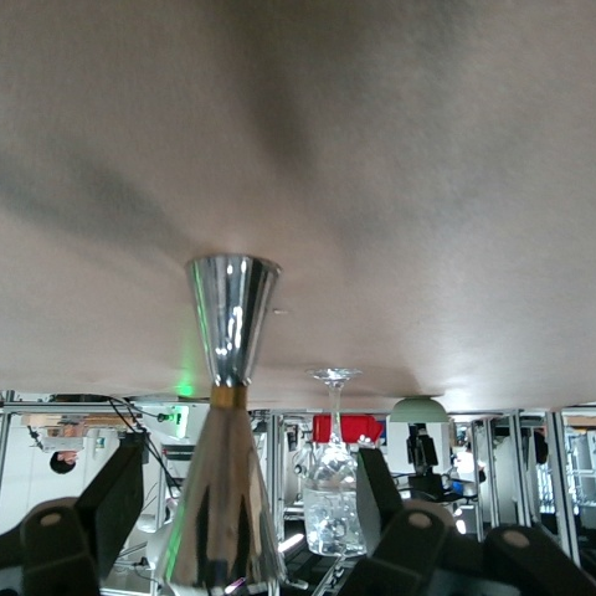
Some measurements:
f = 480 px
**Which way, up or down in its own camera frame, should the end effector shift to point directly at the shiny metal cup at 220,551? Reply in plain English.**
To point right at the shiny metal cup at 220,551, the image-frame shift for the gripper is down.

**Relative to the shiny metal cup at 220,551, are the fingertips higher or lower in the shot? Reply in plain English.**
The fingertips are higher in the shot.

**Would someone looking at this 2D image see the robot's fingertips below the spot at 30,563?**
No.

